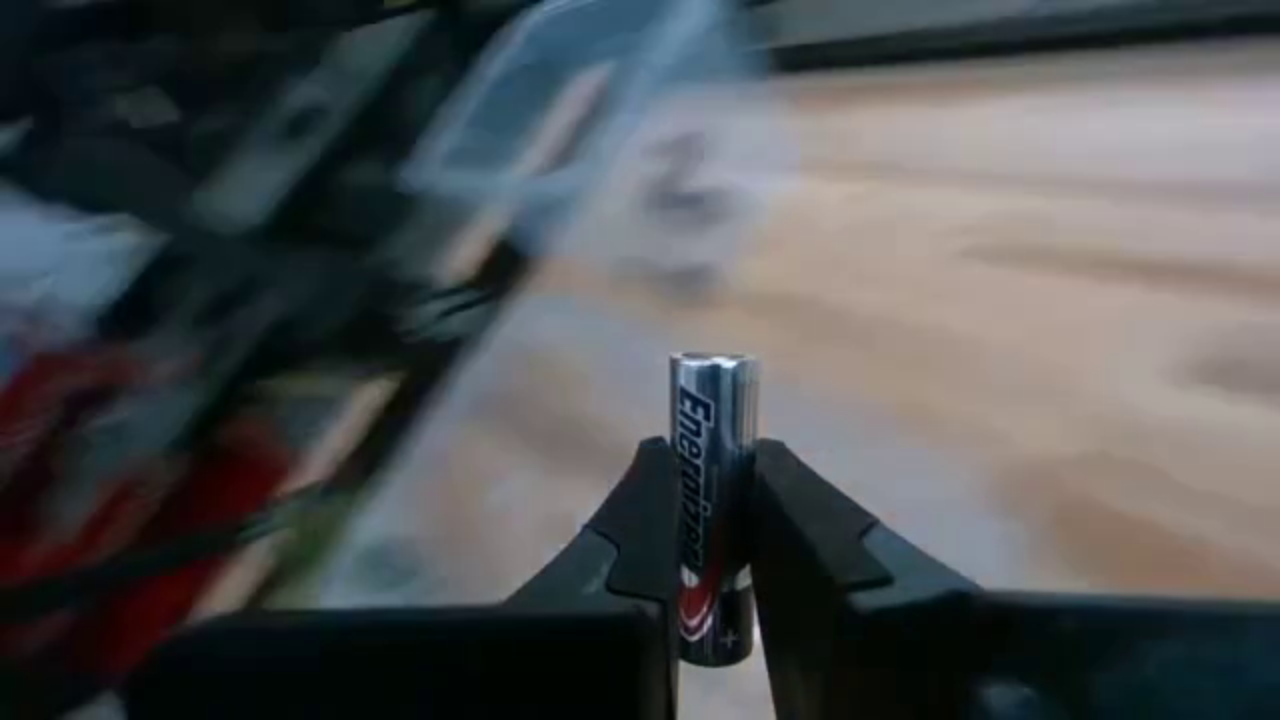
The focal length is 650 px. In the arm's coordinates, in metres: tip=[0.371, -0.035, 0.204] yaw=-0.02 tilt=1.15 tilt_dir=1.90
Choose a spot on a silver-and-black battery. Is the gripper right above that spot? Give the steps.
Silver-and-black battery: pixel (715, 429)
Going straight down, the gripper lands at: (714, 472)
Error right in the image ≈ 0.009 m
Error up in the image ≈ -0.001 m
Image right, in the arm's axes = (cos(yaw), sin(yaw)) = (cos(-0.02), sin(-0.02)) = (1.000, -0.020)
Image up, in the arm's axes = (-sin(yaw), cos(yaw)) = (0.020, 1.000)
Move = error right × image right + error up × image up = 0.009 × (1.000, -0.020) + (-0.001) × (0.020, 1.000) = (0.009, -0.001) m
Target = tip + move = (0.371, -0.035) + (0.009, -0.001) = (0.380, -0.036) m
Distance to move = √(0.009² + (-0.001)²) = 0.009 m
Lined up (within 0.02 m)? 0.009 < 0.02, so yes
